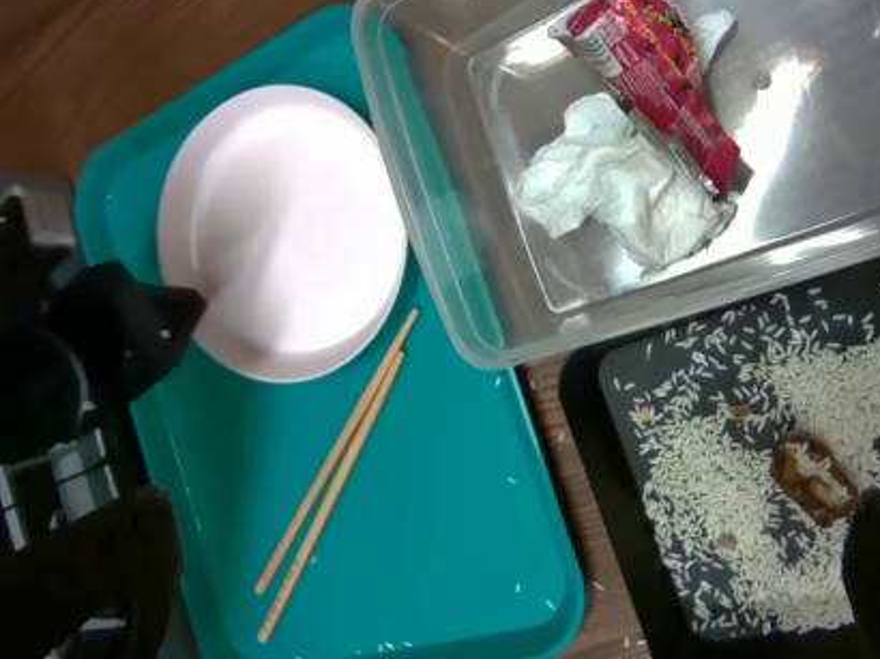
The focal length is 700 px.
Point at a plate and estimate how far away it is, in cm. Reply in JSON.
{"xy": [280, 215], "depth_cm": 46.6}
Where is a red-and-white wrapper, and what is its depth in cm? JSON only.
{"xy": [627, 35], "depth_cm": 34.8}
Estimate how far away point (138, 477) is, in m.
0.507
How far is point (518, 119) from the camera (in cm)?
39.5
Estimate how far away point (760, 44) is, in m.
0.345
